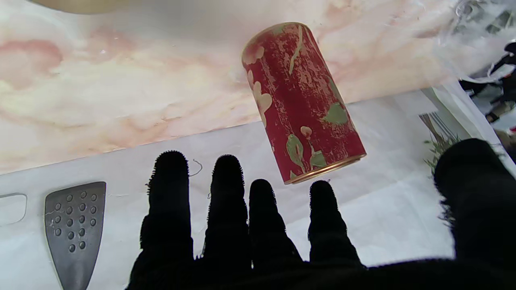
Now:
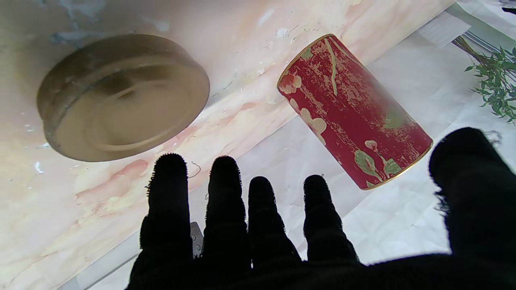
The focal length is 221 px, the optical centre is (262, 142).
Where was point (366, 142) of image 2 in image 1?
[302, 128]
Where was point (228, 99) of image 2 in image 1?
[181, 31]
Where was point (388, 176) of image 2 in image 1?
[312, 168]
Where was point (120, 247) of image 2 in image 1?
[4, 177]
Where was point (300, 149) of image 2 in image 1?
[252, 152]
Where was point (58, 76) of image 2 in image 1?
out of view
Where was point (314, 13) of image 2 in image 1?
out of view
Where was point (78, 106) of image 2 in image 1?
out of view
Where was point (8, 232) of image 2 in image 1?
out of view
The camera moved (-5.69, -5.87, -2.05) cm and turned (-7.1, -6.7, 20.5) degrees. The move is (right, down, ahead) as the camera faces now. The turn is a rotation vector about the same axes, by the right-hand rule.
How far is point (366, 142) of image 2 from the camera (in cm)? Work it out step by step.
Match in image 1: (302, 128)
Lens distortion: small
Corrected for the turn = (302, 128) rotated by (7.1, 6.7, -20.5) degrees = (317, 81)
Disparity in y = 81 - 142 = -61 px
Pixels from centre = 81 - 142 = -61 px
Depth = (focal length · move down - pixels from centre · move ahead) / disparity = (221 · (-5.87) - (-61) · (-2.05)) / (-61) = (-1297.27 - 125.05) / (-61) = -1422.32 / (-61) = 23.3 cm
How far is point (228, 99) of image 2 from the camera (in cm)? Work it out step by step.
Match in image 1: (181, 31)
Lens distortion: small
Corrected for the turn = (181, 31) rotated by (7.1, 6.7, -20.5) degrees = (166, 34)
Disparity in y = 34 - 99 = -65 px
Pixels from centre = 34 - 142 = -108 px
Depth = (focal length · move down - pixels from centre · move ahead) / disparity = (221 · (-5.87) - (-108) · (-2.05)) / (-65) = (-1297.27 - 221.4) / (-65) = -1518.67 / (-65) = 23.4 cm
